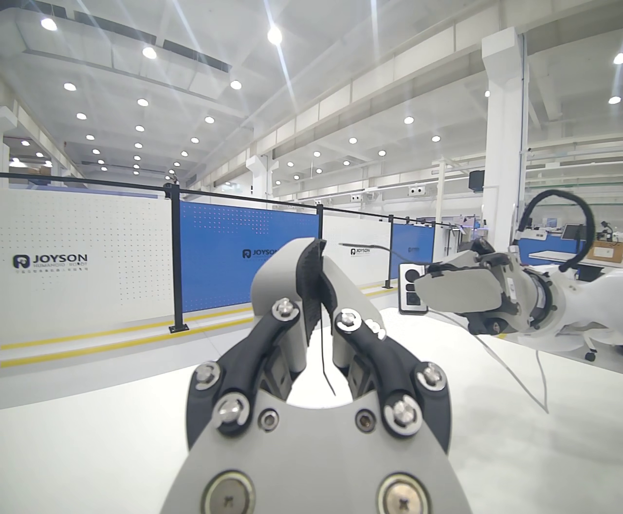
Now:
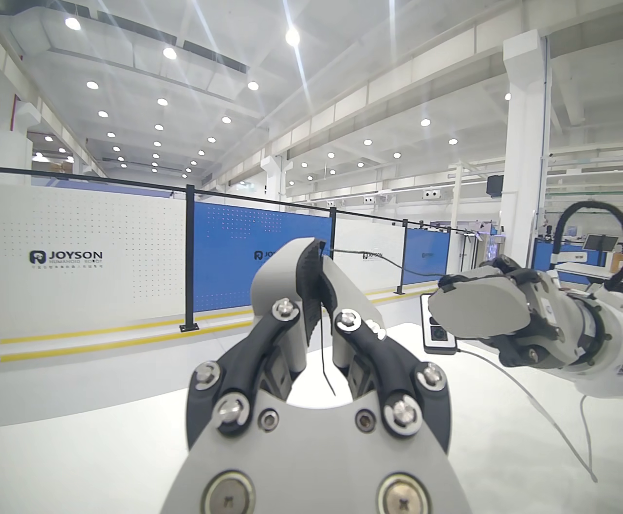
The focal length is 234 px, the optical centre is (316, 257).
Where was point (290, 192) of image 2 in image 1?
[277, 191]
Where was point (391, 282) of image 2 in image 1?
[379, 276]
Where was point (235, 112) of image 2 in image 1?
[218, 112]
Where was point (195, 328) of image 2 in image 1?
[185, 328]
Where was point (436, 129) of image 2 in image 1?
[419, 126]
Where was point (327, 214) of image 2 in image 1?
[314, 211]
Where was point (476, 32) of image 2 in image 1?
[455, 30]
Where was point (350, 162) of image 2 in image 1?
[336, 160]
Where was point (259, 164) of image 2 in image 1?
[244, 164]
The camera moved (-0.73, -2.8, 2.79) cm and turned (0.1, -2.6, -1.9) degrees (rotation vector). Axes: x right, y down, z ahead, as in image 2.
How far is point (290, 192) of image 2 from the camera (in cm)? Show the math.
Match in image 1: (277, 191)
Lens distortion: small
With the camera's turn undone = (277, 191) rotated by (-0.1, 2.6, 1.9) degrees = (290, 191)
Disparity in y = 191 - 192 = -1 px, too small to triangulate
Depth ~ 776.4 cm
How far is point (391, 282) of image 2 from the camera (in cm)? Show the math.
Match in image 1: (379, 276)
Lens distortion: small
With the camera's turn undone = (379, 276) rotated by (-0.1, 2.6, 1.9) degrees = (390, 279)
Disparity in y = 279 - 282 = -3 px, too small to triangulate
Depth ~ 343.7 cm
